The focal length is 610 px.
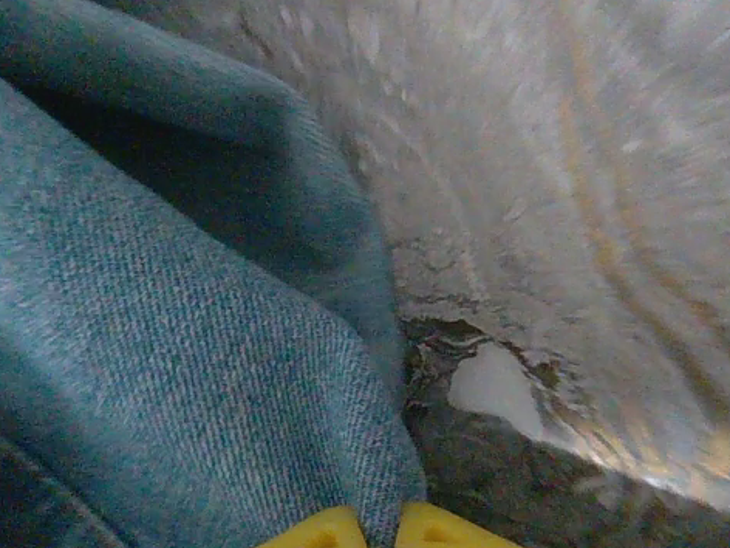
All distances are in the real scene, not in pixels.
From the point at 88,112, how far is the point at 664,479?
134 mm

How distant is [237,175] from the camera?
0.133m

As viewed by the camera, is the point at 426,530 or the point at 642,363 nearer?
the point at 426,530

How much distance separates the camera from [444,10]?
0.110 m

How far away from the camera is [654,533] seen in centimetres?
10.7

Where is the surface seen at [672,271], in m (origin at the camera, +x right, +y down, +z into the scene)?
(0.049, 0.000, 0.096)

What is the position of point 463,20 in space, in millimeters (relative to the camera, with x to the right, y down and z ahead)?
(17, -44, 108)

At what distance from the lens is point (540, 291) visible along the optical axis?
0.111 m

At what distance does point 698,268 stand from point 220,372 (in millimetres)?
77

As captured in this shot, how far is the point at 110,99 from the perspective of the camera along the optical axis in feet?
0.384

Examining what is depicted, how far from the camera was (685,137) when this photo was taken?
0.091m

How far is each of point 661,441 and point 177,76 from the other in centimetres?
11.0

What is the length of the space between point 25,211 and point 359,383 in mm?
58

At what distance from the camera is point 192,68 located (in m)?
0.117

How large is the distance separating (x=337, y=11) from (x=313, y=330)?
66mm

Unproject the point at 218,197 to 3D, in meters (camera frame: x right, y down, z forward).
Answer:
(-0.032, -0.017, 0.135)

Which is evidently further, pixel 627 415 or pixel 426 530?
pixel 627 415

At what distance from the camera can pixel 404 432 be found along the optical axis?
99 mm

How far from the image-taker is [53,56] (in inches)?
4.29

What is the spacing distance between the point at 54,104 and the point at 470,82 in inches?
3.16
